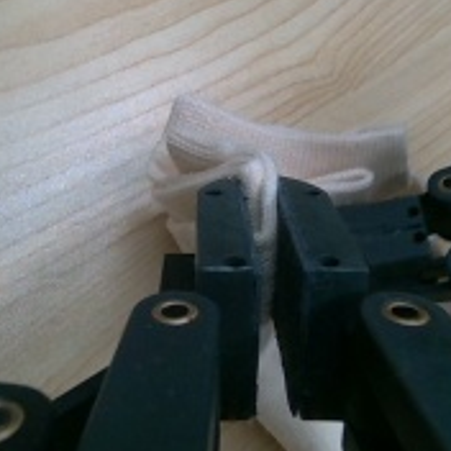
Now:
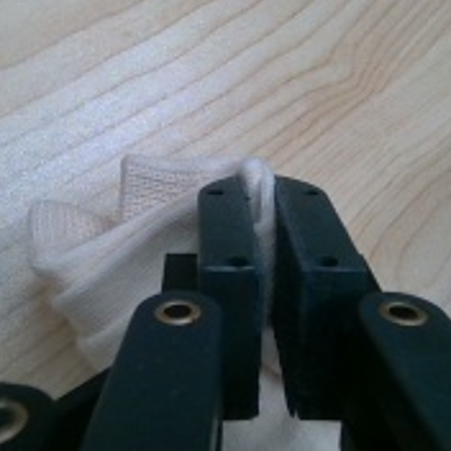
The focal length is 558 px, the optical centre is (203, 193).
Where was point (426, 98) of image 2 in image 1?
[394, 97]
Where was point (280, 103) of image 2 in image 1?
[271, 89]
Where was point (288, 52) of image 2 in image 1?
[279, 50]
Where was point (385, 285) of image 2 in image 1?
hidden
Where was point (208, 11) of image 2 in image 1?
[214, 11]
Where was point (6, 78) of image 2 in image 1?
[47, 48]
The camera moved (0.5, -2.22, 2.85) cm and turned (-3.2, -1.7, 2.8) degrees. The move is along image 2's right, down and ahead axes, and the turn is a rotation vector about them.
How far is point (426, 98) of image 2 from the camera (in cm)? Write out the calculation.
Match in image 1: (394, 97)
Lens distortion: small
Corrected for the turn = (394, 97) rotated by (3.2, 1.7, -2.8) degrees = (409, 53)
Parallax in y = 53 - 98 = -45 px
Pixels from centre = 53 - 193 = -140 px
Depth = (focal length * move down - pixels from centre * move ahead) / parallax = (558 * (-2.22) - (-140) * 2.85) / (-45) = (-1238.76 - (-399)) / (-45) = -839.76 / (-45) = 18.7 cm
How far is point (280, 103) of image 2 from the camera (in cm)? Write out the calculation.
Match in image 1: (271, 89)
Lens distortion: small
Corrected for the turn = (271, 89) rotated by (3.2, 1.7, -2.8) degrees = (283, 52)
Parallax in y = 52 - 103 = -51 px
Pixels from centre = 52 - 193 = -141 px
Depth = (focal length * move down - pixels from centre * move ahead) / parallax = (558 * (-2.22) - (-141) * 2.85) / (-51) = (-1238.76 - (-401.85)) / (-51) = -836.91 / (-51) = 16.4 cm
